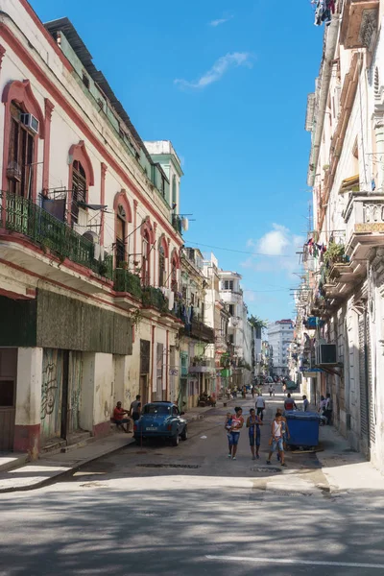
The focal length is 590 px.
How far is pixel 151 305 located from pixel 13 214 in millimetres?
13082

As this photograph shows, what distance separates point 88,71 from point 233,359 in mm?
54853

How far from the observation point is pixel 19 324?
14.5m

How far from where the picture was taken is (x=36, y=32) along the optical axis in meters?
15.1

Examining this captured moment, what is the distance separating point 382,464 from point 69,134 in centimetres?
1251

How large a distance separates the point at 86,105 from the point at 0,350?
8.48 meters

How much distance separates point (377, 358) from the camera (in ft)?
47.6

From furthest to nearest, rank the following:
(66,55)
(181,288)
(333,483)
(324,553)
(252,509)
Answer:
1. (181,288)
2. (66,55)
3. (333,483)
4. (252,509)
5. (324,553)

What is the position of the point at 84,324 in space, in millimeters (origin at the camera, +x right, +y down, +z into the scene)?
(-3363, 1121, 18422)

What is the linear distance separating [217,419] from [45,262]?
2130 centimetres

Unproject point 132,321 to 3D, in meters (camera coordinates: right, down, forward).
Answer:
(-2.48, 1.39, 24.88)

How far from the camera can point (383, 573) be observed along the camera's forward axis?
20.9 feet

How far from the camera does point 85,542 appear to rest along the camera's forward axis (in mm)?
7258

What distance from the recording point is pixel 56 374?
17.2 m

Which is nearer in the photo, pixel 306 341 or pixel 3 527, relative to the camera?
pixel 3 527

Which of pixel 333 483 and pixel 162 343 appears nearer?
pixel 333 483

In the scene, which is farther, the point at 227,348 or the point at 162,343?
the point at 227,348

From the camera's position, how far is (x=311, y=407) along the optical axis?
4222 centimetres

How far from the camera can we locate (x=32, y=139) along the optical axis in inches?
594

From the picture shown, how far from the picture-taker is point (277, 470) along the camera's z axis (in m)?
14.6

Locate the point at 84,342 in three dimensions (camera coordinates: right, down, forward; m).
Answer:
(-3.34, 1.69, 18.45)

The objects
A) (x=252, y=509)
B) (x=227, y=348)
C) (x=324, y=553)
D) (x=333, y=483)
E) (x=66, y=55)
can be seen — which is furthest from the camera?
(x=227, y=348)

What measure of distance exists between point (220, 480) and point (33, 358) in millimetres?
5424
